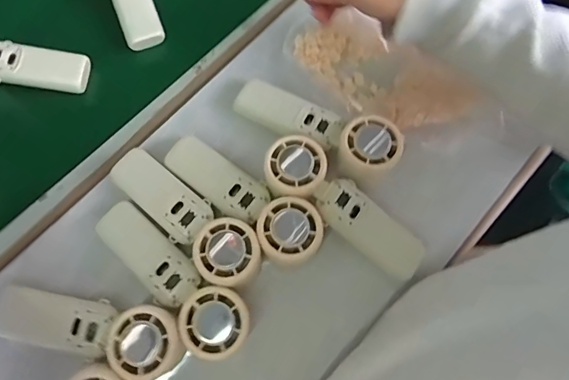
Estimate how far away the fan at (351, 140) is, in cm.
43.2
